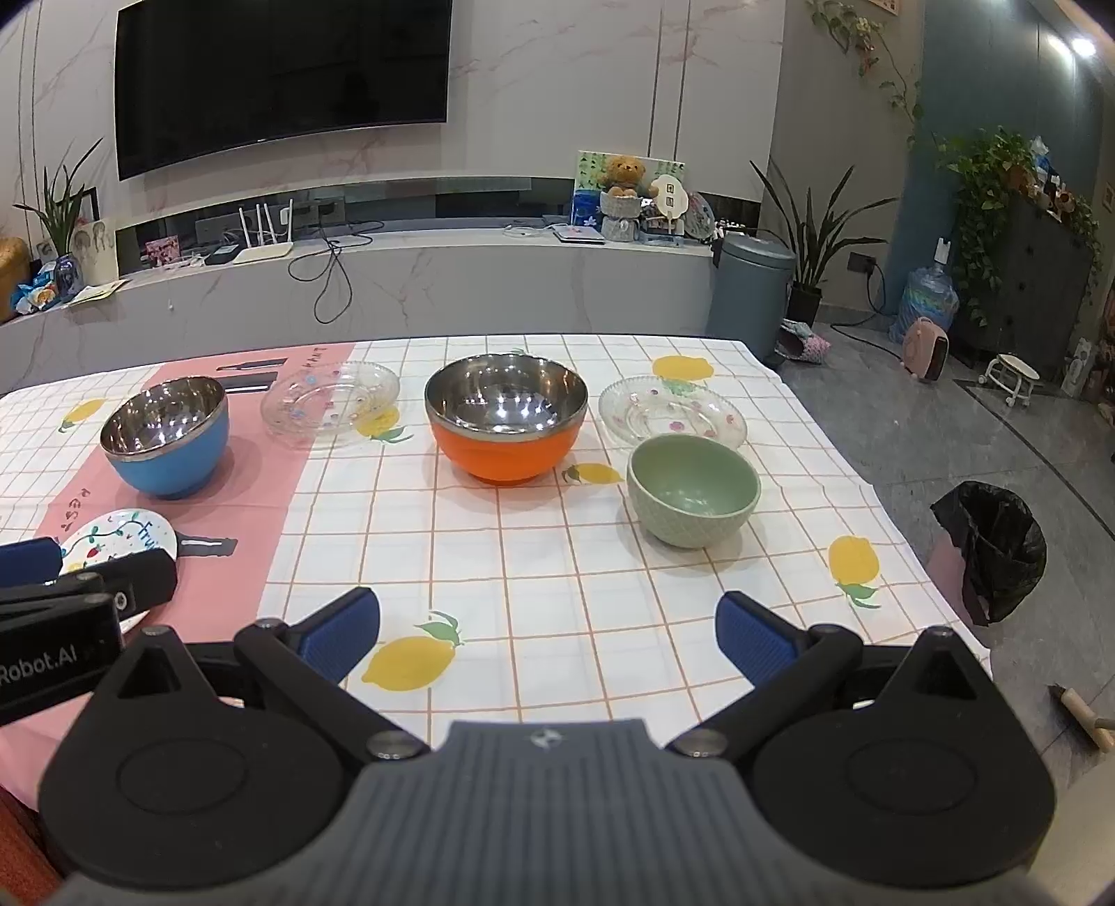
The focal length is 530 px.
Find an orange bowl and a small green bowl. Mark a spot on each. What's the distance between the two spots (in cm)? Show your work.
Orange bowl: at (509, 413), depth: about 43.5 cm
Small green bowl: at (695, 488), depth: about 40.3 cm
Difference across the image: about 16.1 cm
Depth difference = 43.5 - 40.3 = 3.2 cm
Total distance = sqrt(difference across the image^2 + depth difference^2) = sqrt(16.1^2 + 3.2^2) = 16.4 cm
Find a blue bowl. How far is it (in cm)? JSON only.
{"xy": [148, 457], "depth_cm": 32.2}
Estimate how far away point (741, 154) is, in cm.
161.0
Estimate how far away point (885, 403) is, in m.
1.51
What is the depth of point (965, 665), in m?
0.06
